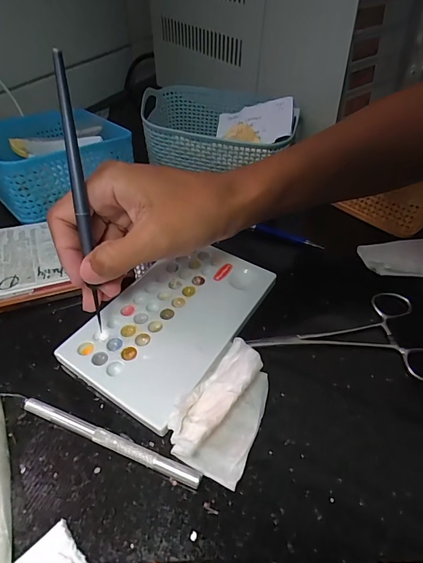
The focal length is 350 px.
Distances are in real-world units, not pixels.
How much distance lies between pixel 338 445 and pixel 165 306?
0.490 feet

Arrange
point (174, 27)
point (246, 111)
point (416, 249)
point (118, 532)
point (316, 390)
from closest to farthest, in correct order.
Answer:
point (118, 532), point (316, 390), point (416, 249), point (246, 111), point (174, 27)

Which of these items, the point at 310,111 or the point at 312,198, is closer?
the point at 312,198

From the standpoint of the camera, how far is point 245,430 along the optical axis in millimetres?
209

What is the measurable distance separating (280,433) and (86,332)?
147 millimetres

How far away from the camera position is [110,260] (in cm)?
19.5

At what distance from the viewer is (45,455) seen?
20.0 cm

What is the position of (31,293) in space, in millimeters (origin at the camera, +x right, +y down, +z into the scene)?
(-139, 10, 270)

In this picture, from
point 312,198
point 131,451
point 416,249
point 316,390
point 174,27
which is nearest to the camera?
point 131,451

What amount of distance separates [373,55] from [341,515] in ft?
1.52

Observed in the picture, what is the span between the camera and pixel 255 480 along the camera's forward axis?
0.19 meters

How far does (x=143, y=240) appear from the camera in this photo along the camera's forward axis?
0.646 ft

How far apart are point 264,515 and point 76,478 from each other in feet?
0.34

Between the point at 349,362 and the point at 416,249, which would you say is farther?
the point at 416,249

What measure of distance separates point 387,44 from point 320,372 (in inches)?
16.15

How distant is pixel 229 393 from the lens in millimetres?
208

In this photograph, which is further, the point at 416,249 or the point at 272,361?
the point at 416,249

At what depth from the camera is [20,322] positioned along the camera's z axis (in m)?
0.27

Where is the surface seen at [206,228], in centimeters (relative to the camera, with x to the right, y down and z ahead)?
(-0.3, -3.2, 21.0)

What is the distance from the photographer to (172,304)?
26.7 cm

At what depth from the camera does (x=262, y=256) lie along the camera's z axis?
0.38 m

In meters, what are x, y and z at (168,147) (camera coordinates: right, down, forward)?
(-0.045, -0.140, 0.367)

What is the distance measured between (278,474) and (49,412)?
14.0 cm
